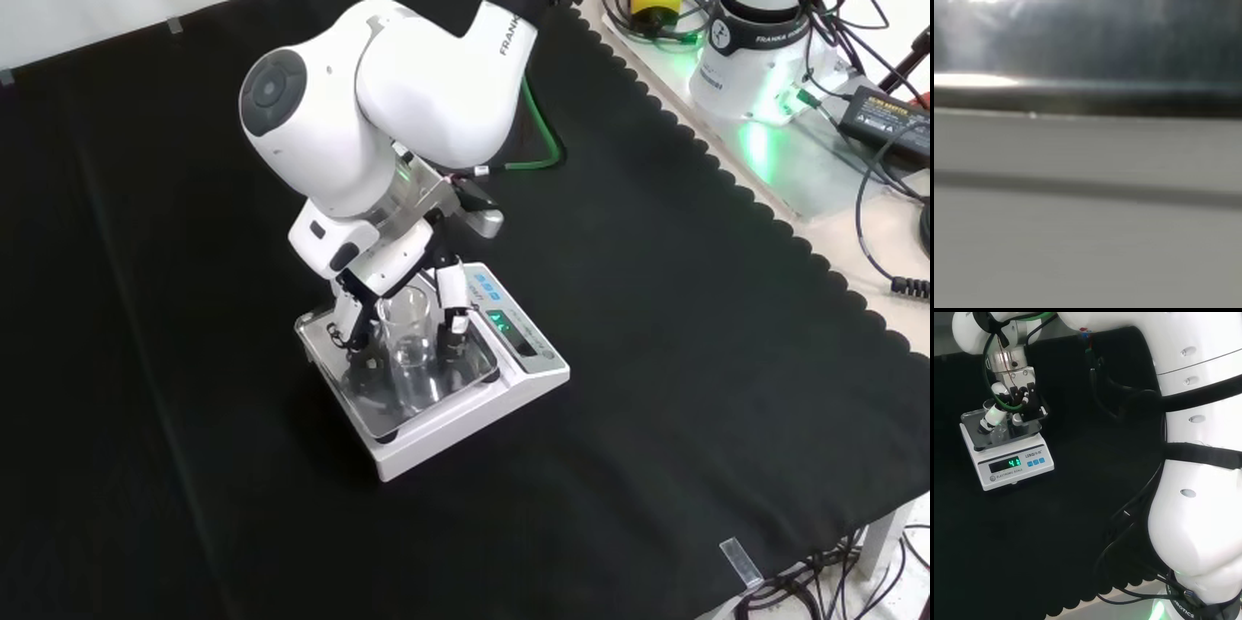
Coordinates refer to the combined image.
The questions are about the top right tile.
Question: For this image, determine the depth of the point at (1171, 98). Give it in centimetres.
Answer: About 11.1 cm.

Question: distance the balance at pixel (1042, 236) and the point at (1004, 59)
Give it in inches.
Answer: About 0.9 in.

